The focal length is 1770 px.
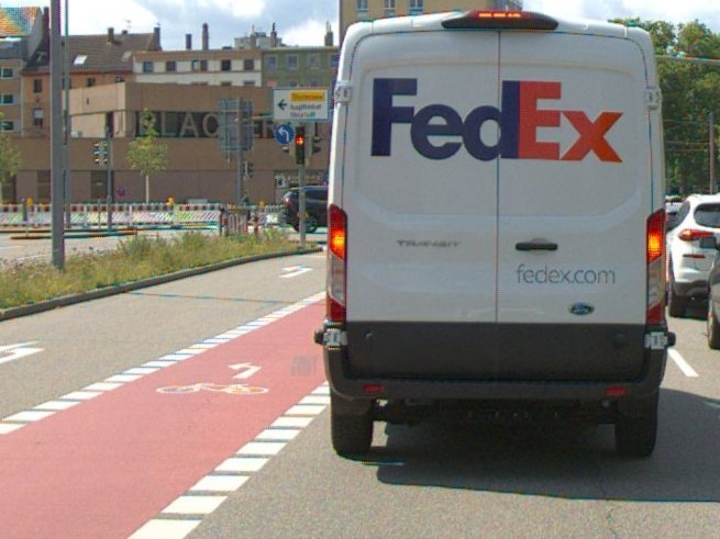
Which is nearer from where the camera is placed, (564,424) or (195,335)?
(564,424)

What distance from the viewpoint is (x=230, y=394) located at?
1437 centimetres

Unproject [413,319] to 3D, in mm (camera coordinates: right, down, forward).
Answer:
(299, 267, 9863)

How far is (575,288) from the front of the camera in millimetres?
9780

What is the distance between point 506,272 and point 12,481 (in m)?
2.89

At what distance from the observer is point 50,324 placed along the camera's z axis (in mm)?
22236

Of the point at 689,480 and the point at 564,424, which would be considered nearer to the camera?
the point at 689,480

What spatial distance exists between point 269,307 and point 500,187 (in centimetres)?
1585

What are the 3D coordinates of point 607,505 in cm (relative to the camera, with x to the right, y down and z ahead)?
(127, 116, 907)

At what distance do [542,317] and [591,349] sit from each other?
0.33m

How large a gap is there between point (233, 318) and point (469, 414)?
42.6 feet

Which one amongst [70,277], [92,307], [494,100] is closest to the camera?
[494,100]

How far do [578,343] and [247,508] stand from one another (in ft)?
6.65

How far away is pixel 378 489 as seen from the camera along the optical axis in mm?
9726

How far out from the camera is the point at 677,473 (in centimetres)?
1019

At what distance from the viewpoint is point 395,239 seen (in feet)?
32.3

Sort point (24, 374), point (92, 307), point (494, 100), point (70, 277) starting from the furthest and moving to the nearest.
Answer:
1. point (70, 277)
2. point (92, 307)
3. point (24, 374)
4. point (494, 100)

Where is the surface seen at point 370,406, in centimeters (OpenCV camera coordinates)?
(7, 77, 1054)

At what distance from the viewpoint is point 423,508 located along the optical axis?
29.7 feet

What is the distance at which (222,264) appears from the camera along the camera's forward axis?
124 feet

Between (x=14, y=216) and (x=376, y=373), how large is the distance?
72.3 metres

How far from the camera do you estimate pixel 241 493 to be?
9.46m

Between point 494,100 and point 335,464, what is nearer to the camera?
point 494,100
